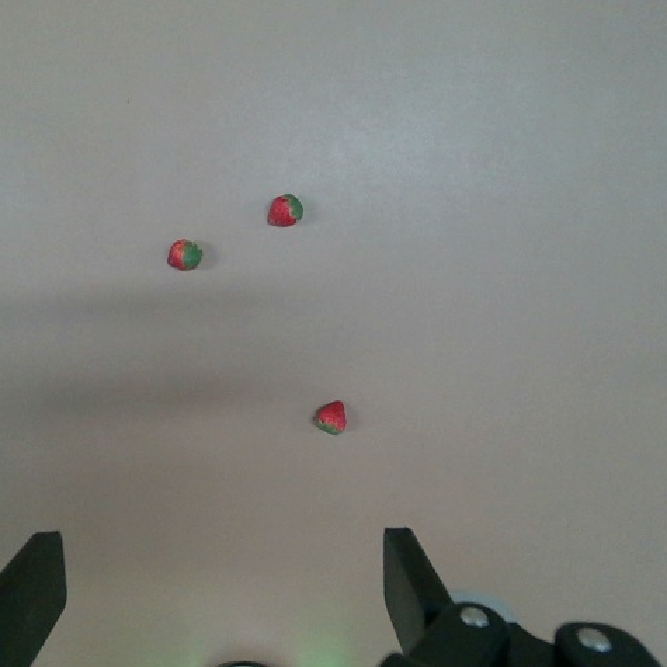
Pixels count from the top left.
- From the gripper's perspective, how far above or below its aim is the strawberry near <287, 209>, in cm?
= up: 14.2
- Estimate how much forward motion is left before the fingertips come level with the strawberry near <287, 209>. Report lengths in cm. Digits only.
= 38.6
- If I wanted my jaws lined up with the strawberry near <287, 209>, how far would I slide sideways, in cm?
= right: 4.0
